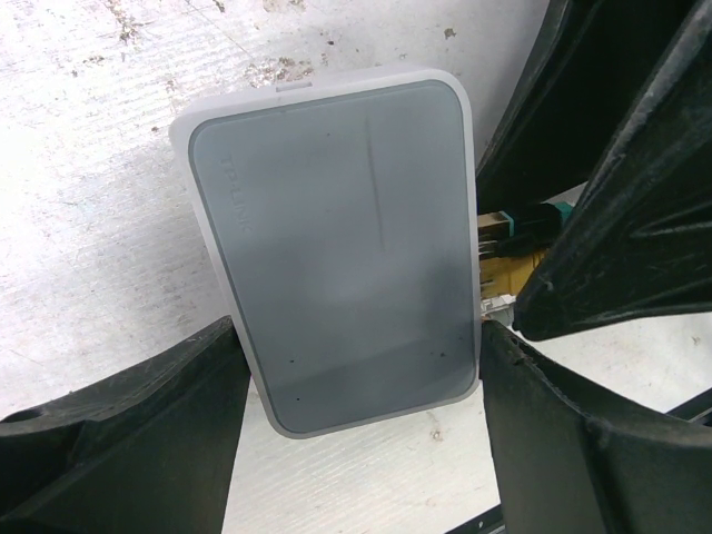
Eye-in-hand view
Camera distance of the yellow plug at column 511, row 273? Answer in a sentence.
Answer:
From the viewpoint of this photo, the yellow plug at column 511, row 273 is 14.2 cm away.
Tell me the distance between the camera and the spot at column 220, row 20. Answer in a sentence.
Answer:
The depth of the spot at column 220, row 20 is 15.8 cm.
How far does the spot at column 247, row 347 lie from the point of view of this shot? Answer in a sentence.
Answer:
Measured from the camera, the spot at column 247, row 347 is 13.3 cm away.
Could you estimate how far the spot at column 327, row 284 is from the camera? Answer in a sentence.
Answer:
From where the picture was taken, the spot at column 327, row 284 is about 12.8 cm away.
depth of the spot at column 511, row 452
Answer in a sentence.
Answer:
Seen from the camera, the spot at column 511, row 452 lies at a depth of 10.7 cm.
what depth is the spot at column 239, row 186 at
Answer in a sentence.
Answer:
Measured from the camera, the spot at column 239, row 186 is 11.4 cm away.
